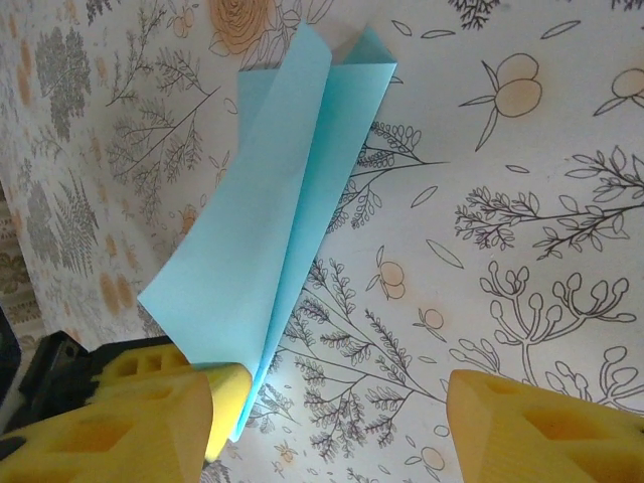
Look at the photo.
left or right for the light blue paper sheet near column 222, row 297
Left
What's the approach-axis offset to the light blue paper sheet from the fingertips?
Approximately 5.4cm
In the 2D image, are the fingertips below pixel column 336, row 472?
No
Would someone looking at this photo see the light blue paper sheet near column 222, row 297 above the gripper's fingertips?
Yes
